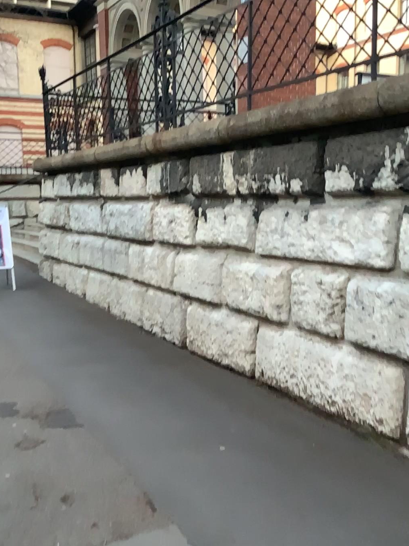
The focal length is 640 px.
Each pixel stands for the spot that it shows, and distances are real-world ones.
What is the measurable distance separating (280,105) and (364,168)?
91 centimetres

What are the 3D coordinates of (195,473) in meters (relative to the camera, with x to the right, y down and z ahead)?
(-0.04, 1.04, 3.31)

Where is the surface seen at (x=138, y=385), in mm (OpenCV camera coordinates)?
(-481, 822, 4678)

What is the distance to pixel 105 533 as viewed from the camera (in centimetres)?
275

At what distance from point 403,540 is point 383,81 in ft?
7.46

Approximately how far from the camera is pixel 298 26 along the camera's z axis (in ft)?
14.1

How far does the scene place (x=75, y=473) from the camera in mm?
3309

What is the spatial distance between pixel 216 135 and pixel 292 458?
2609mm

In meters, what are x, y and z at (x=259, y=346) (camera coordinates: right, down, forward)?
(0.39, 0.53, 4.62)

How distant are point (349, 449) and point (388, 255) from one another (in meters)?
1.10

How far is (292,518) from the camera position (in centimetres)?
283

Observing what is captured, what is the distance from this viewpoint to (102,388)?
461cm

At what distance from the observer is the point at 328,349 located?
3963mm

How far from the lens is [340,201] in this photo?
389 centimetres

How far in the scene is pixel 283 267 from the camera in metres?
4.41

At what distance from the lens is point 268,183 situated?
15.0 feet
